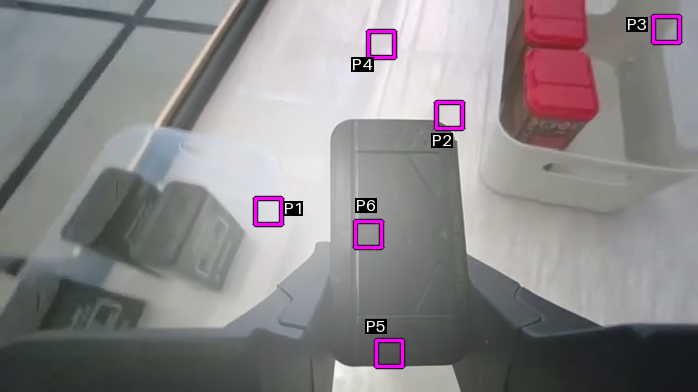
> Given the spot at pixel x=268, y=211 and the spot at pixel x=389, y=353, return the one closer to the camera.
the spot at pixel x=389, y=353
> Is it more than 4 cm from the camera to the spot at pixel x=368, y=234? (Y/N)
Y
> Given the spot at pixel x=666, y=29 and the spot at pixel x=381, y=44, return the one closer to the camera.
the spot at pixel x=666, y=29
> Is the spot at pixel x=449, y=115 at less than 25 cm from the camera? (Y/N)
N
